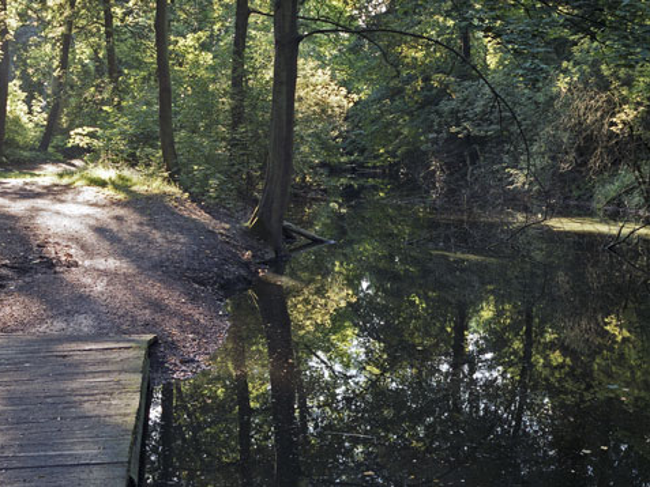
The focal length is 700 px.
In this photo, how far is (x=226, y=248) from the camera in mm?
14628

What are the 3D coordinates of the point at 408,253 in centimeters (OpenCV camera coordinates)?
(211, 26, 1763)

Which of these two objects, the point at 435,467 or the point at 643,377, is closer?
the point at 435,467

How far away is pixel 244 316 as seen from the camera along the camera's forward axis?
10.6m

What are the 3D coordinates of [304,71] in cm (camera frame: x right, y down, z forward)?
(-69, -583, 2357)

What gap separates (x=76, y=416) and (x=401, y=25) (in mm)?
12375

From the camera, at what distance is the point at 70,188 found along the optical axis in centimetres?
1914

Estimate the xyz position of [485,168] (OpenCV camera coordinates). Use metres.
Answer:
(7.59, -3.57, 32.84)

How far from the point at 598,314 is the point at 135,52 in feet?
63.5

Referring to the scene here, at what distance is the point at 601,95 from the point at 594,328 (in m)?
12.3

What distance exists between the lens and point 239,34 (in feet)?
64.3

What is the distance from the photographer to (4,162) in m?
29.4

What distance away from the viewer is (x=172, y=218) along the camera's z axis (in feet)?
51.2

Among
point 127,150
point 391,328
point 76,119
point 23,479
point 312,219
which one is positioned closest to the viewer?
point 23,479

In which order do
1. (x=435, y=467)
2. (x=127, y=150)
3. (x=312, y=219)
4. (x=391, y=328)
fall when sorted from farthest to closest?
(x=312, y=219), (x=127, y=150), (x=391, y=328), (x=435, y=467)

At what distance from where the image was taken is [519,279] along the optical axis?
14316 millimetres

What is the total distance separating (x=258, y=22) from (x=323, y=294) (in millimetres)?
23964

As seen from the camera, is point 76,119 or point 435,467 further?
point 76,119

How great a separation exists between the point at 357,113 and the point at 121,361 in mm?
25156

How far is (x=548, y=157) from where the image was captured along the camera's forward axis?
27815 millimetres

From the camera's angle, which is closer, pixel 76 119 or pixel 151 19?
pixel 151 19

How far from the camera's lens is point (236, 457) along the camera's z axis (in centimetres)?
553

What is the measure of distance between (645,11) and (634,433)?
18.5ft
